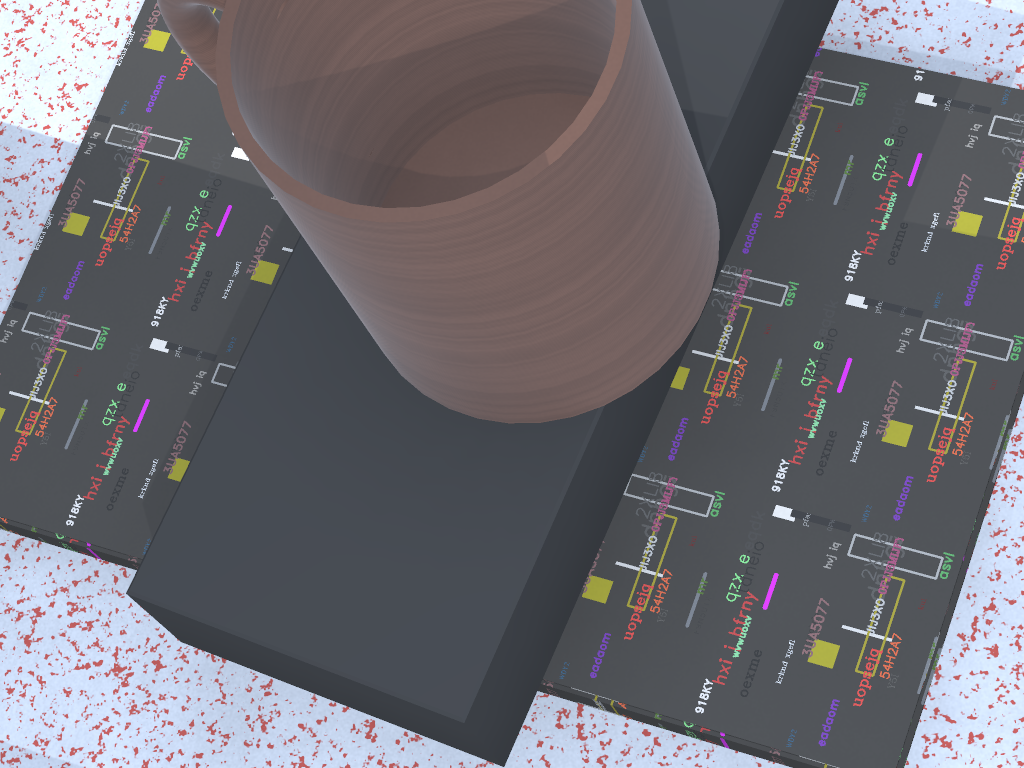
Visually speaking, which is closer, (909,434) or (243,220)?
(909,434)

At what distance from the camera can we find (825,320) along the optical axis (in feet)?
2.084

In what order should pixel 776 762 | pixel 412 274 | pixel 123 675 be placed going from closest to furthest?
pixel 412 274 → pixel 776 762 → pixel 123 675

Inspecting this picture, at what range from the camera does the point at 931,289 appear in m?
0.632

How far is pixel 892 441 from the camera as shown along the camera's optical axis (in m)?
0.620

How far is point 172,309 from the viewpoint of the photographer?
677 millimetres

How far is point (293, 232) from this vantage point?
677 mm

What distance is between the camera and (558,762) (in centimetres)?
61.9

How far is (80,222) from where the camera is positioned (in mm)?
693

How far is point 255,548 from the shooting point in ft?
1.983

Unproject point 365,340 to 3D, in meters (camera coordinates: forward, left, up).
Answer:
(0.618, 0.033, 0.010)

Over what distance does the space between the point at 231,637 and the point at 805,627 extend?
0.126 m

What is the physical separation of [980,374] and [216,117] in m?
0.205

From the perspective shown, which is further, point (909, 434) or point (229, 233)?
point (229, 233)

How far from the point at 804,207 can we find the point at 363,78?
0.382ft

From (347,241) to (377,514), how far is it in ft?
0.304

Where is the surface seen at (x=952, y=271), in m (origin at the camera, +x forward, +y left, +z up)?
(0.633, -0.101, 0.026)

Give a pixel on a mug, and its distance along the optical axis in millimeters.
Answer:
(454, 120), 629 millimeters
